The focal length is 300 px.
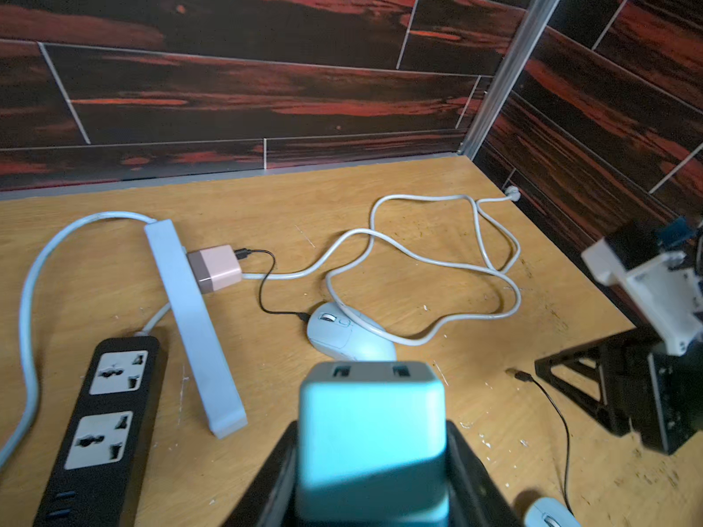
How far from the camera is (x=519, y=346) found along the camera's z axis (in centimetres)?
39.9

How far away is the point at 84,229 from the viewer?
1.220ft

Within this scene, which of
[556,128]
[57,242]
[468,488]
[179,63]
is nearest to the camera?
[468,488]

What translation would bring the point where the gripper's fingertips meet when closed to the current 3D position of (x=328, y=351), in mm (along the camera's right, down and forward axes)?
(-29, 40, 231)

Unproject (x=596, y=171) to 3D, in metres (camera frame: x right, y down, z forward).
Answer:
(0.441, -0.154, 0.510)

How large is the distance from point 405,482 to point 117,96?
471 mm

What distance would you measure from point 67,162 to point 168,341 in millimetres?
267

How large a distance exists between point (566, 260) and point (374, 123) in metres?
0.434

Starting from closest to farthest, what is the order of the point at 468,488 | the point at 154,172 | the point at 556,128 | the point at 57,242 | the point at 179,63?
the point at 468,488
the point at 57,242
the point at 179,63
the point at 154,172
the point at 556,128

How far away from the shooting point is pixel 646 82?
0.433m

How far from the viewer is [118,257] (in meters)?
0.360

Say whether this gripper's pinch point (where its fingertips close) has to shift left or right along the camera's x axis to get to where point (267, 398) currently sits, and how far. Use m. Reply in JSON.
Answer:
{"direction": "left", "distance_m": 0.088}

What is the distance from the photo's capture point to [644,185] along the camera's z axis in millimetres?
460

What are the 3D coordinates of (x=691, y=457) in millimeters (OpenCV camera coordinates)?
(435, 232, 351)

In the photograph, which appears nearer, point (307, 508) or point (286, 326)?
point (307, 508)

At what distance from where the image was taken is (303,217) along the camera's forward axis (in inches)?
18.10

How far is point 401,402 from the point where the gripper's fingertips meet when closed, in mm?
32

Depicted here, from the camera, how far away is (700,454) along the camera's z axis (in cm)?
35.6

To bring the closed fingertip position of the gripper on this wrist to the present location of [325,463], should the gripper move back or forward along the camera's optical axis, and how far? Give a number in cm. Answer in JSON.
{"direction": "back", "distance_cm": 2.5}

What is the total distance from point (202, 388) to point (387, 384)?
0.235m

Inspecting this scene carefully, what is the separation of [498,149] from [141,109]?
0.661 m

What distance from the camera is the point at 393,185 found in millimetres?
561

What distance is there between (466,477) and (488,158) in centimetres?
74.7

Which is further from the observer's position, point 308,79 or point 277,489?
point 308,79

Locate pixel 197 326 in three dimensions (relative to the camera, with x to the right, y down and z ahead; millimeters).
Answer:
(-142, 55, 282)

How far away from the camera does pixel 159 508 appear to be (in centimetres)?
23.8

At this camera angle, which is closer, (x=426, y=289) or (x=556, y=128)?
(x=426, y=289)
